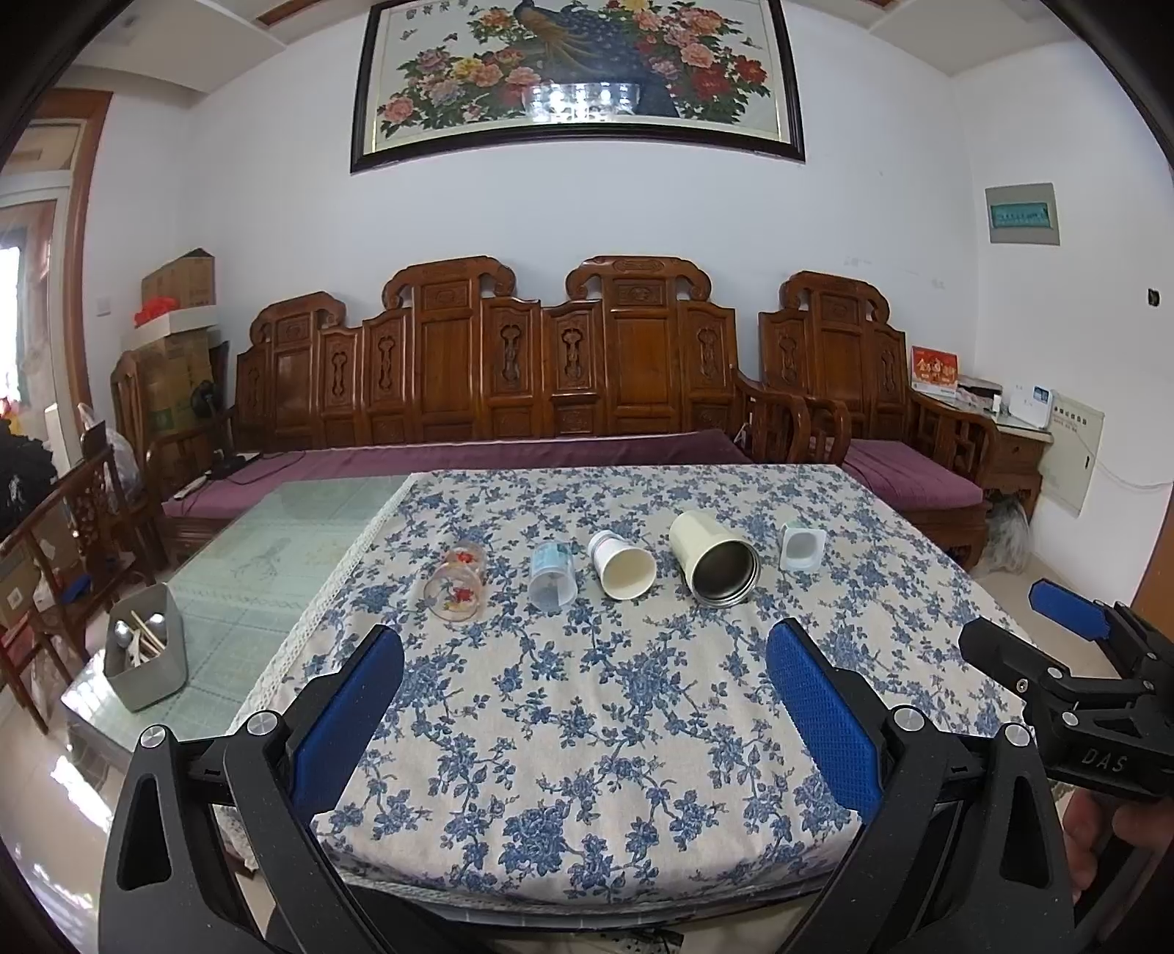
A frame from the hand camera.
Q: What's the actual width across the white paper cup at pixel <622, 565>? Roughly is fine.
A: Roughly 9 cm.
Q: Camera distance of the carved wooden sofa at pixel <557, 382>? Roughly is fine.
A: Maybe 156 cm.
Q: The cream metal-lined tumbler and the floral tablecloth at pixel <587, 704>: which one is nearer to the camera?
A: The floral tablecloth is nearer.
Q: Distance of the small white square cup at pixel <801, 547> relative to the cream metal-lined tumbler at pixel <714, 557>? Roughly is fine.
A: 15 cm
